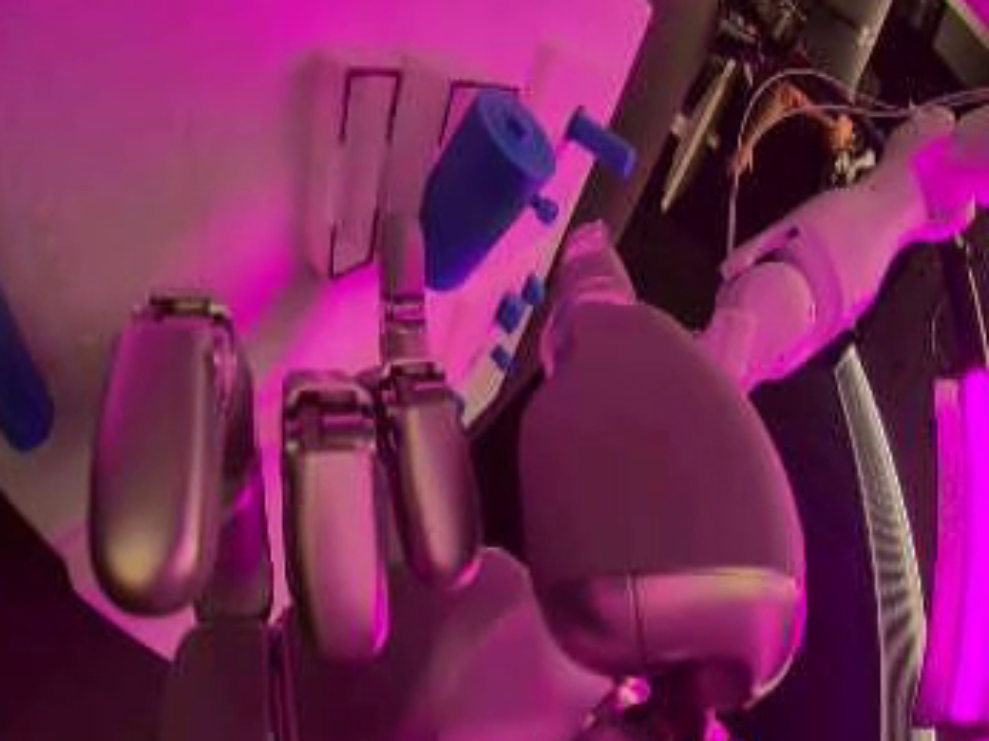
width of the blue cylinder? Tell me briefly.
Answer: Best guess: 1.2 inches.
